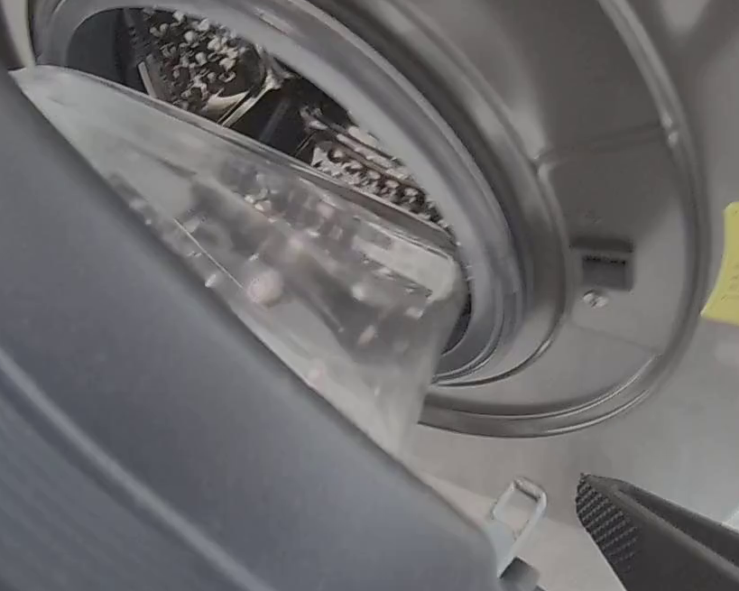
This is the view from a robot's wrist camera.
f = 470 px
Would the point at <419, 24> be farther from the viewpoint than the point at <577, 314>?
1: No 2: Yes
1
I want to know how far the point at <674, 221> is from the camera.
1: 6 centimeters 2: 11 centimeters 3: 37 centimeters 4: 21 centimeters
2
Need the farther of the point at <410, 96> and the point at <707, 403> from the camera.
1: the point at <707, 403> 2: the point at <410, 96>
1
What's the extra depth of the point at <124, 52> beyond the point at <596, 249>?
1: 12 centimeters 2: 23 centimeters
1
